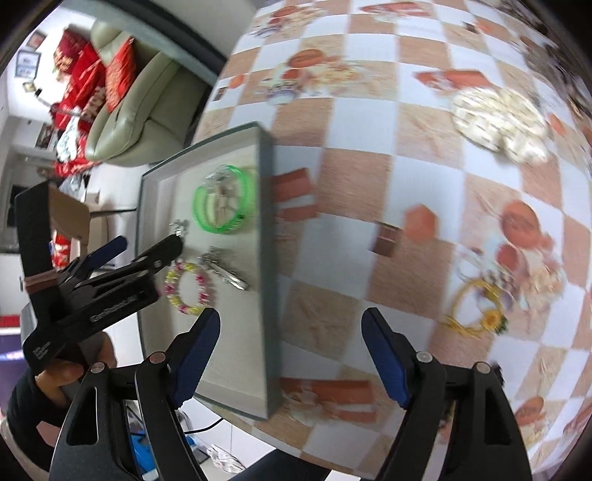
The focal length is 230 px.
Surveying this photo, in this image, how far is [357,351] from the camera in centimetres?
18.0

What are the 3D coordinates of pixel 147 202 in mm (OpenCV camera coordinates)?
(-214, -74, 287)

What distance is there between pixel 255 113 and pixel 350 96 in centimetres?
11.6

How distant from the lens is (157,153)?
2.928ft

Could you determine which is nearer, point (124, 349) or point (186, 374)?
point (186, 374)

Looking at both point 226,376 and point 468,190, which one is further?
point 226,376

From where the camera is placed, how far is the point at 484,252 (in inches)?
5.40

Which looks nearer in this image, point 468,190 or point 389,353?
point 389,353

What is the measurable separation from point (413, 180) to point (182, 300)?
287 mm

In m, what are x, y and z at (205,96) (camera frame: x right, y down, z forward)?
(-0.502, -0.923, 1.041)

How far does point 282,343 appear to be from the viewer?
0.693 ft

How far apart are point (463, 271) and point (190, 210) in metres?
0.300

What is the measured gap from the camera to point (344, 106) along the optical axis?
0.193 meters

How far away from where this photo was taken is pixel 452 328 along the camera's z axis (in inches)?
5.75

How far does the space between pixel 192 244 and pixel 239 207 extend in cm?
8.8

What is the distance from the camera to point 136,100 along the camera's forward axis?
0.558 meters

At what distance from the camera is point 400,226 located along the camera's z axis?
17.1cm

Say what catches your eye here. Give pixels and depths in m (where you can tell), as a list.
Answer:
- silver hair clip (226, 270): 0.228 m
- pink-and-yellow bead bracelet (187, 289)
- shallow grey-rimmed tray (266, 259): 0.195 m
- green bangle (224, 200)
- yellow sunflower bracelet (477, 311)
